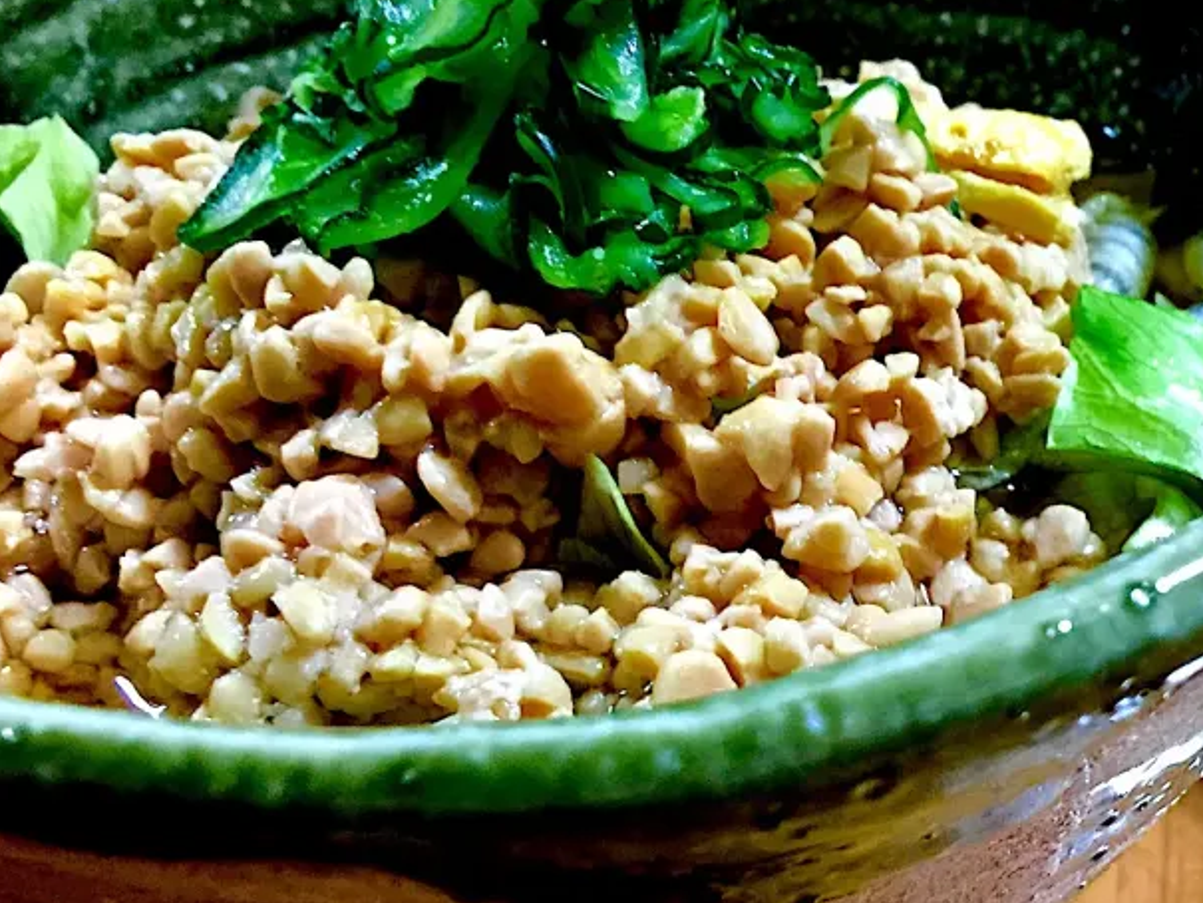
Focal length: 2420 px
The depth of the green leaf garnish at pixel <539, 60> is 225 millimeters.
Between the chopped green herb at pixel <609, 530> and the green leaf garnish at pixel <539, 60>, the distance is 46 millimeters.
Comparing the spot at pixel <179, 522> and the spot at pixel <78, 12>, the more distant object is the spot at pixel <78, 12>.
